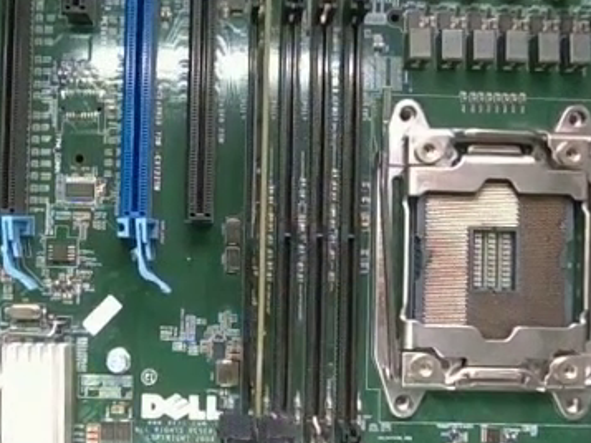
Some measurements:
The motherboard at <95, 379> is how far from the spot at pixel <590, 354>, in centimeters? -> 16.0 centimeters
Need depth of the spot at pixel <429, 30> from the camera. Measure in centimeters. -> 21.8 centimeters
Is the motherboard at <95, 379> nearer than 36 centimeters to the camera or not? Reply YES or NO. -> YES
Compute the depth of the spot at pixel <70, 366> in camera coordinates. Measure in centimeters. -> 20.1 centimeters
